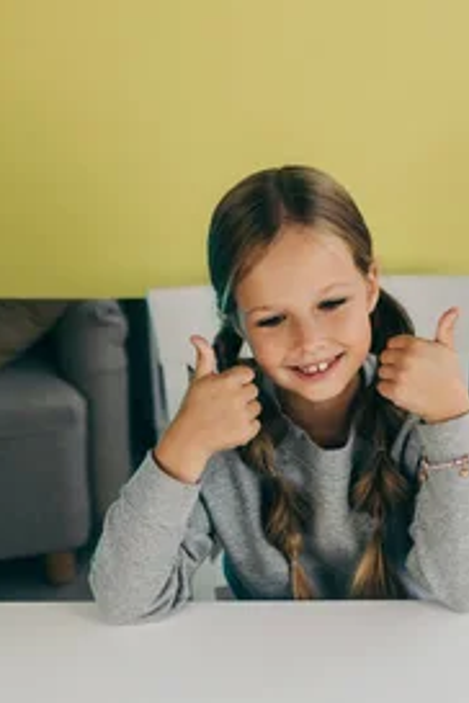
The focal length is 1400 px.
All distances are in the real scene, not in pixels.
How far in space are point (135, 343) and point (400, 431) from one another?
132cm

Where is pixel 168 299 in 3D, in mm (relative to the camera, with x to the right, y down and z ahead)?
(-70, -54, 1498)

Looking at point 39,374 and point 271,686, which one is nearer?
point 271,686

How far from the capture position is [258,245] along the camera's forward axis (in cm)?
122

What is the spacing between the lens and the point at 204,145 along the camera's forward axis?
141cm

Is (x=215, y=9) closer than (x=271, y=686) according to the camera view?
No

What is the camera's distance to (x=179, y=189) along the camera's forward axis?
4.71ft

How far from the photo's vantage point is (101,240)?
1.45 metres

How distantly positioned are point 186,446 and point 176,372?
1.28 feet

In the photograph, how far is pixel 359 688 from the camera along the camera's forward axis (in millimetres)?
1099

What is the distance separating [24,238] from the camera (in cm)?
145

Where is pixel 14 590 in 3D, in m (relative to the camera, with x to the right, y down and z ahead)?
(-0.39, 0.43, 2.48)

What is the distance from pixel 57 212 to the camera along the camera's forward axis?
1431mm

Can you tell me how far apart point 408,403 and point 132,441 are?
1607 millimetres

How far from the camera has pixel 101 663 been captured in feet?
3.80

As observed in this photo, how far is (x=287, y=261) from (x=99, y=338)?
121 centimetres

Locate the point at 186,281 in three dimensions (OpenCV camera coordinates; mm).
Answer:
(-50, -73, 1490)

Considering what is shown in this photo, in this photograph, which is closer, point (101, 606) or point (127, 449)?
point (101, 606)

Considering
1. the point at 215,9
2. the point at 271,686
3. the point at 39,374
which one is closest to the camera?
the point at 271,686

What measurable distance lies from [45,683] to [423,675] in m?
0.31

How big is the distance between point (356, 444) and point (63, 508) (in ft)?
3.87

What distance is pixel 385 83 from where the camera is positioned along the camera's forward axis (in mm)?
1389

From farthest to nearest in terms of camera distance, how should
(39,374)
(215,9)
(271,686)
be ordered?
(39,374), (215,9), (271,686)
